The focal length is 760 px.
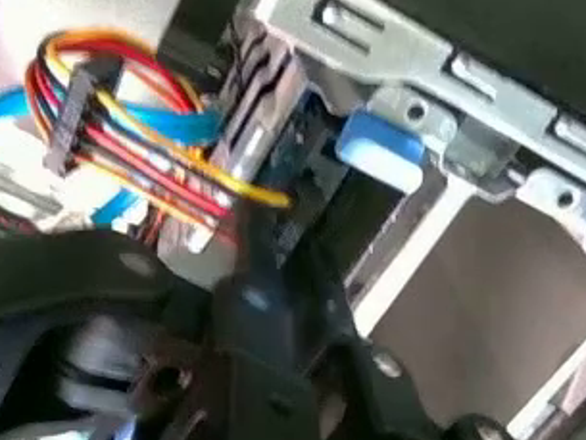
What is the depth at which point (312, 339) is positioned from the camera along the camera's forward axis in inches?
5.12

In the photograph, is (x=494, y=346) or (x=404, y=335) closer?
(x=494, y=346)

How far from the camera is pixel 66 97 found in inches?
5.91

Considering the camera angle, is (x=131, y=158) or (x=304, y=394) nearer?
(x=304, y=394)

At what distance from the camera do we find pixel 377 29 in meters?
0.129

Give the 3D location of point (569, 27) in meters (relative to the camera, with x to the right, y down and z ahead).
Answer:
(0.043, -0.030, 0.128)

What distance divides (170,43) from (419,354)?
0.555 feet

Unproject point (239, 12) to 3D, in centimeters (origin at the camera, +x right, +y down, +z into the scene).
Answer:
(-0.9, -3.3, 12.7)

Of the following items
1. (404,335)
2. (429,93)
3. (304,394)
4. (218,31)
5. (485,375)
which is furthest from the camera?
(404,335)

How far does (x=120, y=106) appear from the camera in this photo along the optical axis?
151mm

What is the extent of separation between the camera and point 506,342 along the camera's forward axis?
0.711 feet

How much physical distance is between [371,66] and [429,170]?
0.109 feet

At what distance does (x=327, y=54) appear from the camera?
0.431ft

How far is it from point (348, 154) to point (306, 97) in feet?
0.068

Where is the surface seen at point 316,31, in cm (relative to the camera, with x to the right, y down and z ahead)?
(0.3, -3.0, 12.9)

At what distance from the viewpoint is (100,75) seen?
149 mm

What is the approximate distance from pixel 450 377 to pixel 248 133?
11.3 centimetres

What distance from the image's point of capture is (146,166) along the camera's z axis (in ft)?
0.500

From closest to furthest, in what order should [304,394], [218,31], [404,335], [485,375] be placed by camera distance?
1. [304,394]
2. [218,31]
3. [485,375]
4. [404,335]

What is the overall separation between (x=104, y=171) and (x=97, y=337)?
0.060 meters

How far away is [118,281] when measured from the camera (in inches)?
4.05

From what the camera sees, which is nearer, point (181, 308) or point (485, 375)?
point (181, 308)

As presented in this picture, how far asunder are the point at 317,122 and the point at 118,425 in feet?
0.247
